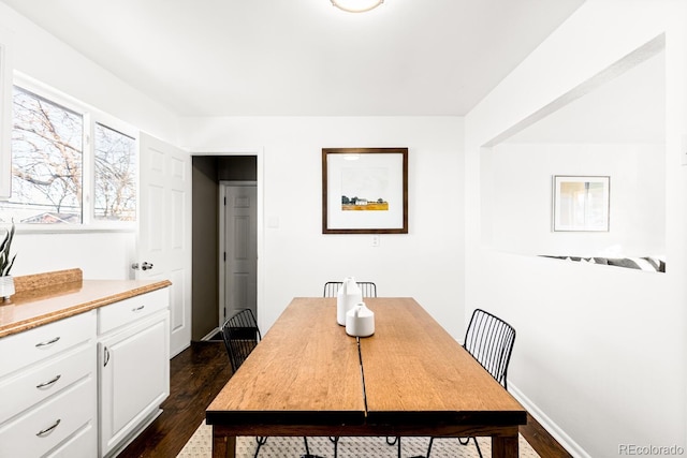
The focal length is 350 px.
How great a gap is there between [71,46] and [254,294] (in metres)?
3.37

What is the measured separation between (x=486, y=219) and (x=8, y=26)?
3.72 meters

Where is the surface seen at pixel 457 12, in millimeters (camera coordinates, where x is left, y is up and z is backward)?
(-623, 1181, -1926)

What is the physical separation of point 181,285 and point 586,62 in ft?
12.1

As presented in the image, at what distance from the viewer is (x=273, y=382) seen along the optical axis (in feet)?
4.13

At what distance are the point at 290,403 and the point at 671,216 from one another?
5.21 ft

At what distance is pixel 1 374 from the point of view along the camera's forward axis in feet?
4.16

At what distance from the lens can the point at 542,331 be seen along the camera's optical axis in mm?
2342

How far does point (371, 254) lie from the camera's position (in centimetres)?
379

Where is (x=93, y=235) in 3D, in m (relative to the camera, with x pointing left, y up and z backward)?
(1.83, -0.05, -2.60)

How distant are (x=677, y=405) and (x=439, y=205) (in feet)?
8.54

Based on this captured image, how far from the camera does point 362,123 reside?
149 inches

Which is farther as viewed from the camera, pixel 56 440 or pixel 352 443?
pixel 352 443

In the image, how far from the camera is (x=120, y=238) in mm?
2904

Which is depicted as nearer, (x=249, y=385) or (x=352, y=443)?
(x=249, y=385)

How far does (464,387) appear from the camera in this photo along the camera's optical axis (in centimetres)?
122

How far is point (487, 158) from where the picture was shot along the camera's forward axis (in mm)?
3441

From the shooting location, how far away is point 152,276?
3.08 meters

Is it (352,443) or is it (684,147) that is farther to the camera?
(352,443)

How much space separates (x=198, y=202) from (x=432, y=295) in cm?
281

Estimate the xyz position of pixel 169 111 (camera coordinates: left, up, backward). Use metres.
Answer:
(1.77, 1.20, -3.59)

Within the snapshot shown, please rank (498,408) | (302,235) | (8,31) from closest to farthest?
(498,408) → (8,31) → (302,235)

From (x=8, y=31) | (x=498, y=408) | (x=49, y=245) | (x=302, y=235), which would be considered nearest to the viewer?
(x=498, y=408)
